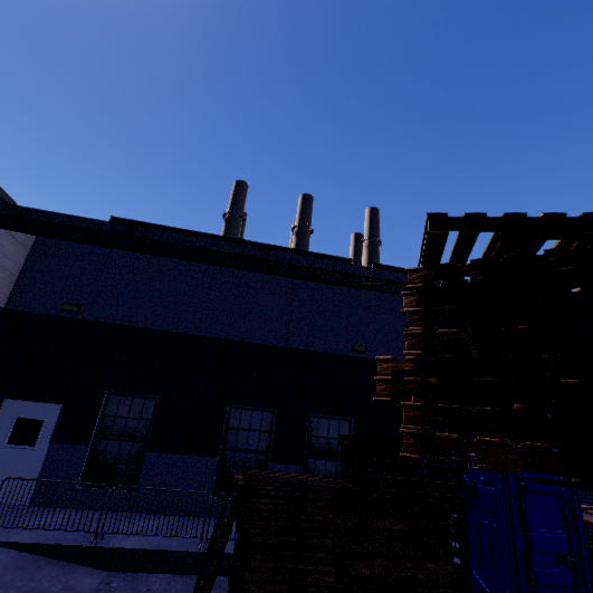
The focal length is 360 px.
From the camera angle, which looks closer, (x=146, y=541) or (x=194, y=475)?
(x=146, y=541)

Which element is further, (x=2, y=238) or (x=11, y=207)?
(x=2, y=238)

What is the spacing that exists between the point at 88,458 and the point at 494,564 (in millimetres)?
9998

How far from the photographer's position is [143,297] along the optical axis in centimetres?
1188

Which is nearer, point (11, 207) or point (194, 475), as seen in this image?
point (11, 207)

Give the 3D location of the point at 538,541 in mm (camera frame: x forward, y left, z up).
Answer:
(5705, -3961, -3990)

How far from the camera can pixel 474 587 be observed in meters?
6.43

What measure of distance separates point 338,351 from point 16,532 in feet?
29.3

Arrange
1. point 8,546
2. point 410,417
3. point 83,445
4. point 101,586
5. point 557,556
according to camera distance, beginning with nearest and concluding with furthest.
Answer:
point 410,417, point 557,556, point 101,586, point 8,546, point 83,445

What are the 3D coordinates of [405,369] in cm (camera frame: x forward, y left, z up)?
(326, -101, -67)

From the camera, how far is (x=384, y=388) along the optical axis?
10.9 feet

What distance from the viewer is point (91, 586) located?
6.26 metres

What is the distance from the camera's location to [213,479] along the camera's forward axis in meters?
10.4

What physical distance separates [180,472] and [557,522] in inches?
351

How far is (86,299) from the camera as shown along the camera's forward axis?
1159 cm

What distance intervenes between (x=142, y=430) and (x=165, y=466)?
4.08ft

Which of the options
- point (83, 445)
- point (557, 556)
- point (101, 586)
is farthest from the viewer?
point (83, 445)

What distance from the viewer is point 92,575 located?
665cm

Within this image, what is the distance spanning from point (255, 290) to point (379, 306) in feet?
14.9

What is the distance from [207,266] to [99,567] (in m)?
8.33

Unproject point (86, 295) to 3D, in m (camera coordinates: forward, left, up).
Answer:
(11.64, 6.60, 0.04)

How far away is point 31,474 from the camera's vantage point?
32.5ft

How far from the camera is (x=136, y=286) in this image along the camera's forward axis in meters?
12.0
